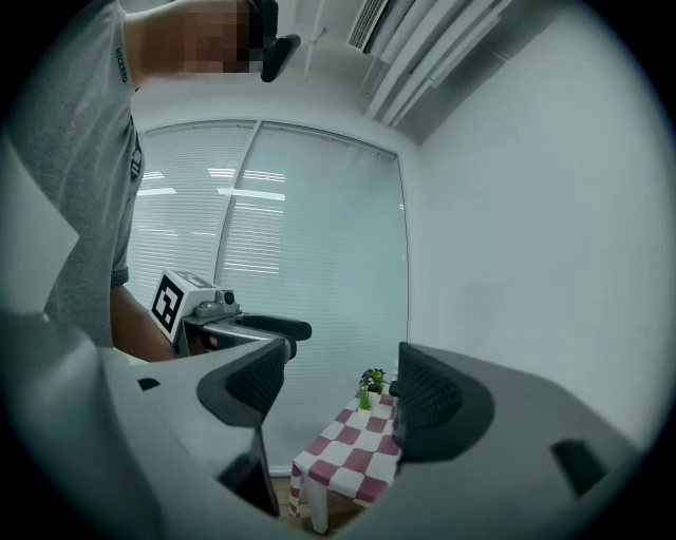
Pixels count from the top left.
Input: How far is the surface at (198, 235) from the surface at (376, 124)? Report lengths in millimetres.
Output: ~1535 millimetres
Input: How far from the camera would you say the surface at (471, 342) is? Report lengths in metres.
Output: ~0.714 metres
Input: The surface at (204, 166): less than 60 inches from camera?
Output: yes
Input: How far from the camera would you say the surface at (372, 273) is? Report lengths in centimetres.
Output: ~87.0 centimetres
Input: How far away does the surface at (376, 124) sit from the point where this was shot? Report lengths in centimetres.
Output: ~107.5 centimetres
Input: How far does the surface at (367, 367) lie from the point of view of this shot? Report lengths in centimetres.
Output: ~78.5 centimetres
